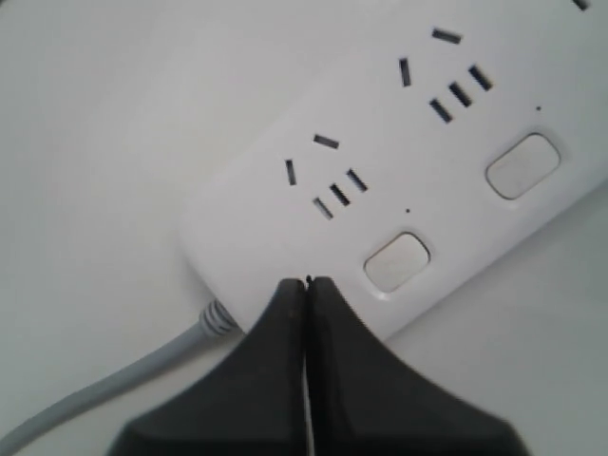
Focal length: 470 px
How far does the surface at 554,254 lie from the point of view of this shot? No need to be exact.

about 14 centimeters

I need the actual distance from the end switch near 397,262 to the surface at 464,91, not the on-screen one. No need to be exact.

about 5 centimeters

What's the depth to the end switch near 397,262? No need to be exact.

about 13 centimeters

